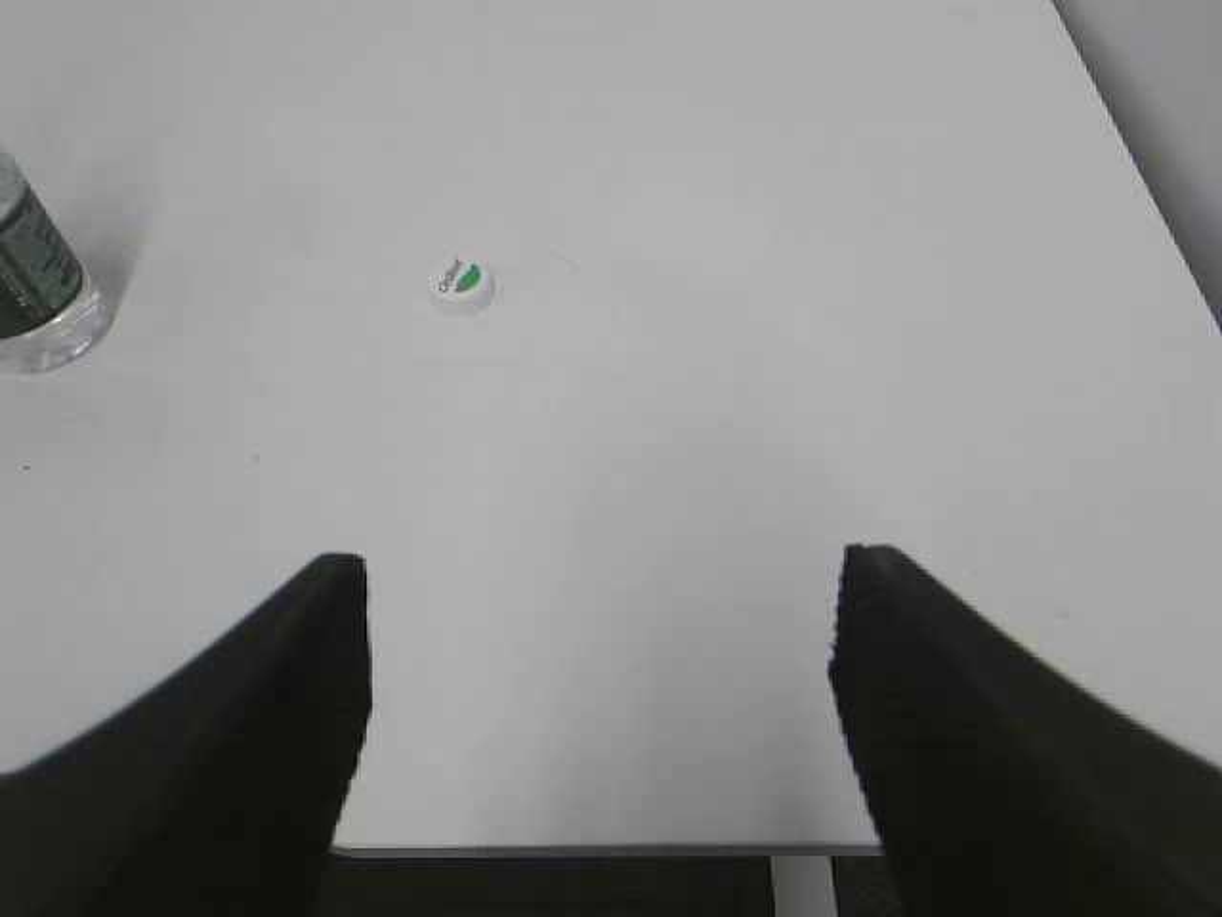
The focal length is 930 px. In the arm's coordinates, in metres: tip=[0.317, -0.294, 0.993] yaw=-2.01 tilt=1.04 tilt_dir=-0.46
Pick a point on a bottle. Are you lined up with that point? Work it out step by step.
Bottle: pixel (58, 314)
Spot straight below the gripper: (571, 902)
Offset right in the picture ~ -0.233 m
Offset up in the picture ~ 0.242 m
Picture right, in the arm's axes = (cos(yaw), sin(yaw)) = (cos(-2.01), sin(-2.01)) = (-0.425, -0.905)
Picture up, in the arm's axes = (-sin(yaw), cos(yaw)) = (0.905, -0.425)
Move = offset right * picture right + offset up * picture up = -0.233 * (-0.425, -0.905) + 0.242 * (0.905, -0.425) = (0.318, 0.108) m
Target = tip + move = (0.317, -0.294) + (0.318, 0.108) = (0.635, -0.186) m
Distance to move = sqrt(0.318**2 + 0.108**2) = 0.336 m
Lined up (within 0.02 m)? 0.336 >= 0.02, so no
